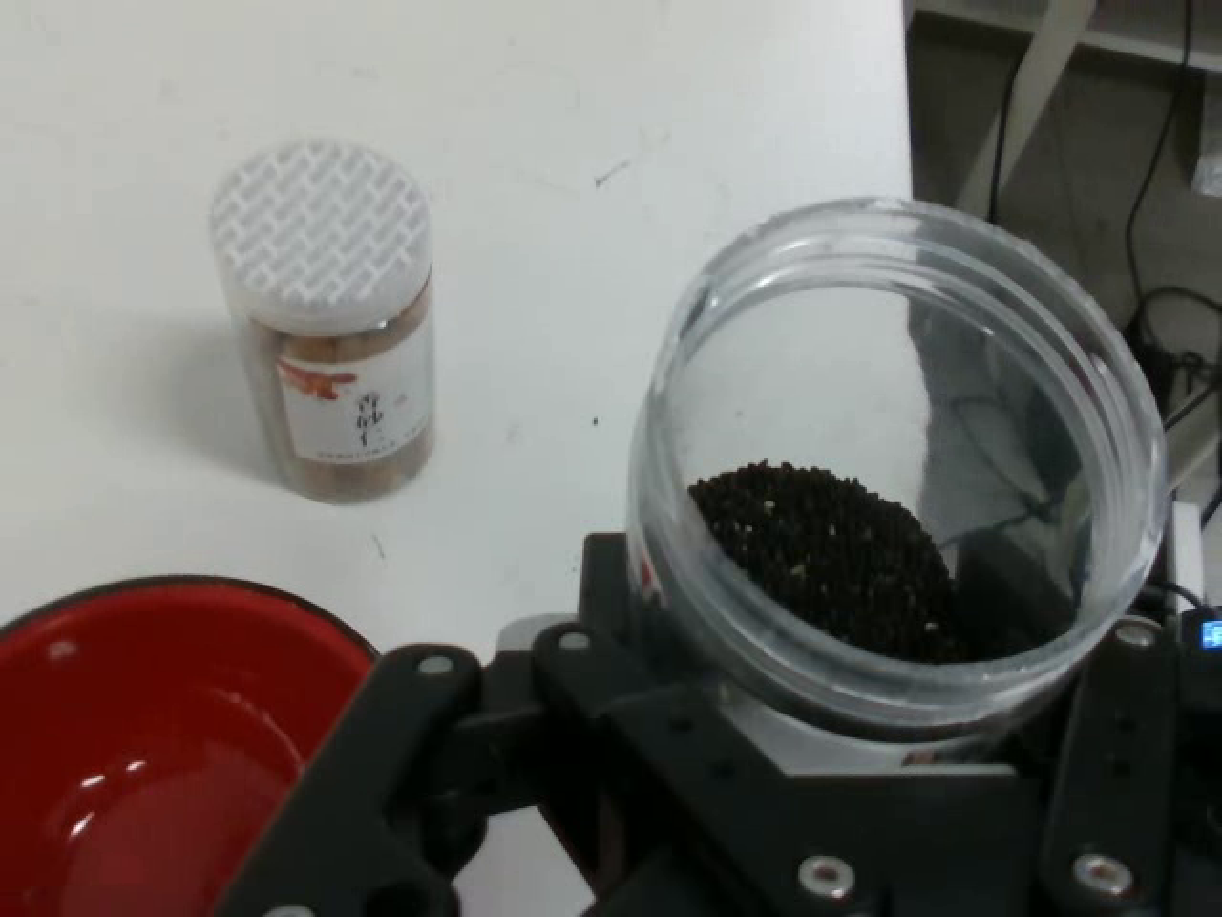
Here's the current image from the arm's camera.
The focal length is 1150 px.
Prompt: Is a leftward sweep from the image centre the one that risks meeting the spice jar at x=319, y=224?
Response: yes

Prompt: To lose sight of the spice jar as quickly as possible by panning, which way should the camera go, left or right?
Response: right

